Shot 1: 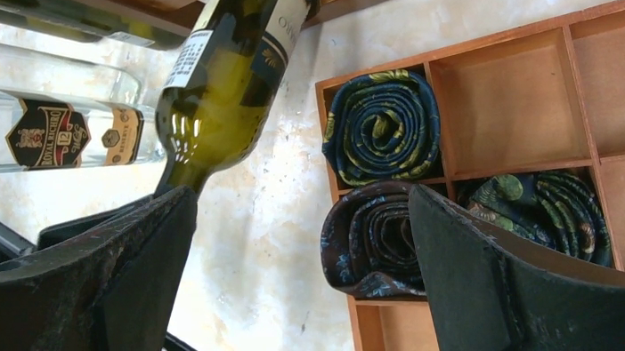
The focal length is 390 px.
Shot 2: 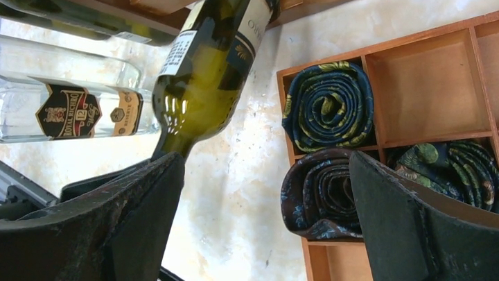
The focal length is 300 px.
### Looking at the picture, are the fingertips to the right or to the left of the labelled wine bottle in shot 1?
right

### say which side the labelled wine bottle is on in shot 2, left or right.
left

